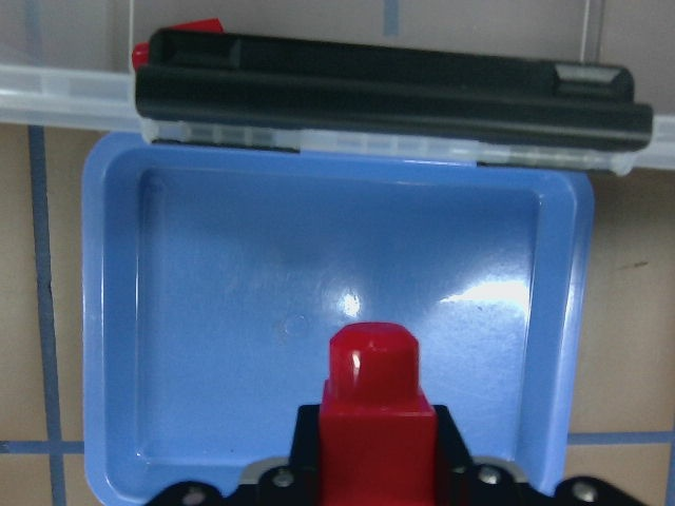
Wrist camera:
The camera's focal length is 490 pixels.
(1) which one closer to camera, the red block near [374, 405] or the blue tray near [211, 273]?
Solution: The red block.
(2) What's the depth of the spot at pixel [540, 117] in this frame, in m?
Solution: 0.172 m.
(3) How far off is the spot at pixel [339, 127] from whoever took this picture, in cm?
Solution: 17.1 cm.
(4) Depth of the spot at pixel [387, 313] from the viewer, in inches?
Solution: 14.0 in.
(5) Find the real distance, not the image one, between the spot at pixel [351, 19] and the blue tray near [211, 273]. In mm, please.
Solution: 199 mm.
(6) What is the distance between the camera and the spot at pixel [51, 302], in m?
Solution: 0.342 m.
